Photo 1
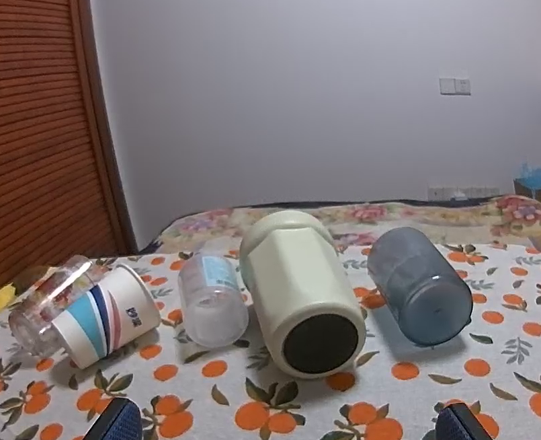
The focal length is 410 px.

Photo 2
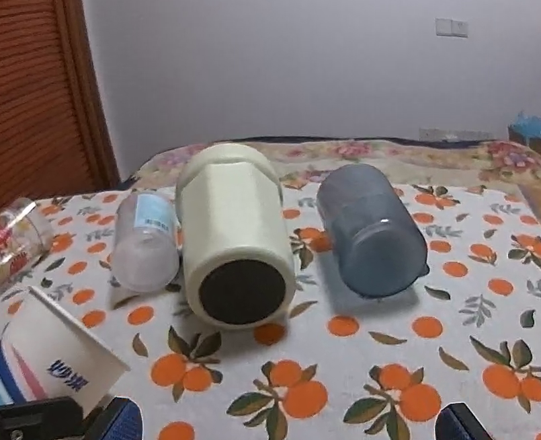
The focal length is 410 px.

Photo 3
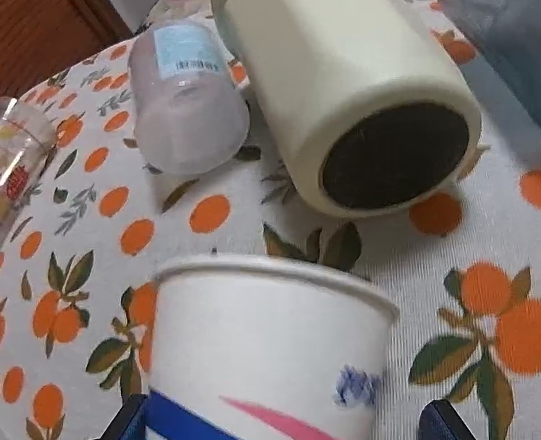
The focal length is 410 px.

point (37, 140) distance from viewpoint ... 1 ft
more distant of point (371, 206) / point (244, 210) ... point (244, 210)
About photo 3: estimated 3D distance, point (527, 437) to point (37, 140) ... 1 ft
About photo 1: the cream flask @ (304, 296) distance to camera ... 1 ft
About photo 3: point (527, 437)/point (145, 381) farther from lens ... point (145, 381)
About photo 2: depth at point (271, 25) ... 7 ft
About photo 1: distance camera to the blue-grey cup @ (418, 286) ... 1 ft
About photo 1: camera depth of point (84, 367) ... 1 ft
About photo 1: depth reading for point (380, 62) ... 7 ft
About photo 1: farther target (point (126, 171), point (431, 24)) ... point (126, 171)
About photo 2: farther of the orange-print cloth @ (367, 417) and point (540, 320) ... point (540, 320)
